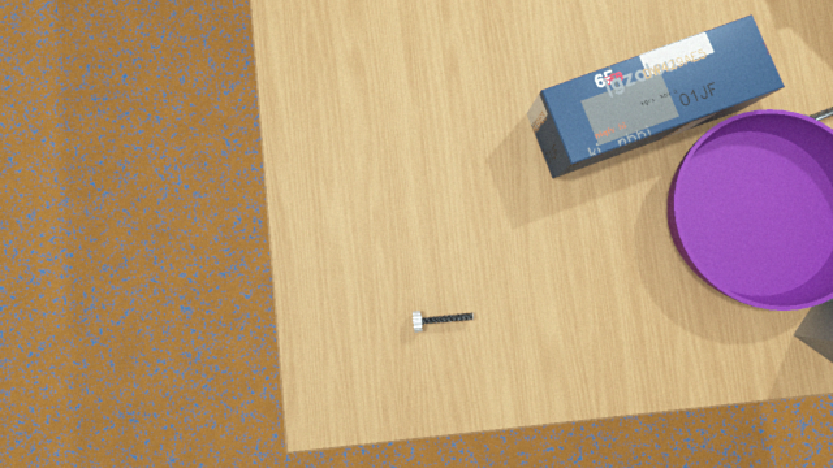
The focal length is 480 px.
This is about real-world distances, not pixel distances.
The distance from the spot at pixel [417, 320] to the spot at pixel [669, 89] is 21.5 cm.
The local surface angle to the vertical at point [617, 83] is 90 degrees.
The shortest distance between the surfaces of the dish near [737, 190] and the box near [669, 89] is 0.5 cm.
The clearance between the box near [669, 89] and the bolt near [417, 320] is 10.9 cm.
